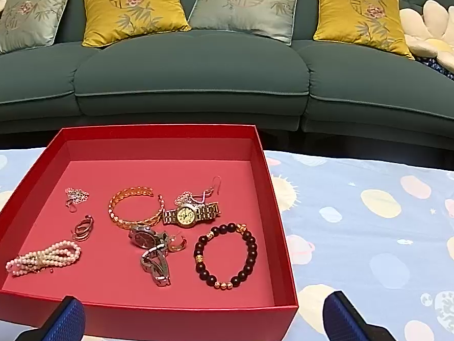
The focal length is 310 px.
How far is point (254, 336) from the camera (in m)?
0.196
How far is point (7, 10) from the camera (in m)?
1.072
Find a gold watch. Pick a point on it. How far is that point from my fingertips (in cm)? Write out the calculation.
Where the fingertips would meet: at (203, 292), depth: about 12.9 cm
Gold watch: at (188, 214), depth: about 29.4 cm
Ahead = object depth - fingertip depth = 29.4 - 12.9 = 16.5 cm
Right of the fingertips: about -1.3 cm
Down from the fingertips: about -2.9 cm
Total distance = sqrt(ahead^2 + right^2 + down^2) = sqrt(16.5^2 + (-1.3)^2 + (-2.9)^2) = 16.8 cm
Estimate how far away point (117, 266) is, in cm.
26.0
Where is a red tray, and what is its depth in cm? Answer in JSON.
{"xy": [171, 159], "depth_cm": 38.1}
